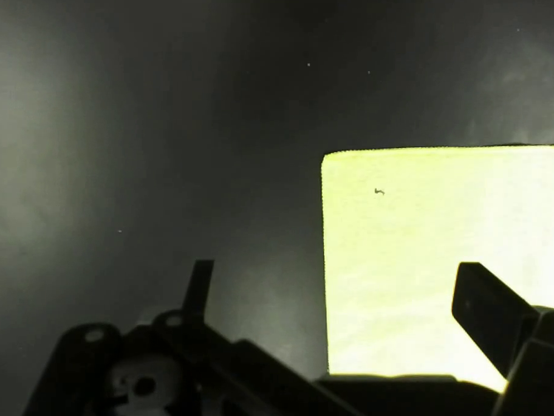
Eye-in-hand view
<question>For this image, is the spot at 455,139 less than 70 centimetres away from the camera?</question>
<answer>Yes.</answer>
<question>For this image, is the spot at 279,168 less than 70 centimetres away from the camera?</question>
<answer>Yes.</answer>
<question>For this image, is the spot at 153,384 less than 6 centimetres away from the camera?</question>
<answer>No.</answer>
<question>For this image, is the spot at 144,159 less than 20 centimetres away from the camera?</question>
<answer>No.</answer>
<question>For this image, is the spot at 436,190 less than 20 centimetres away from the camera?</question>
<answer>No.</answer>
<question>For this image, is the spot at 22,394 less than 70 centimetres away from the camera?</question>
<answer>Yes.</answer>
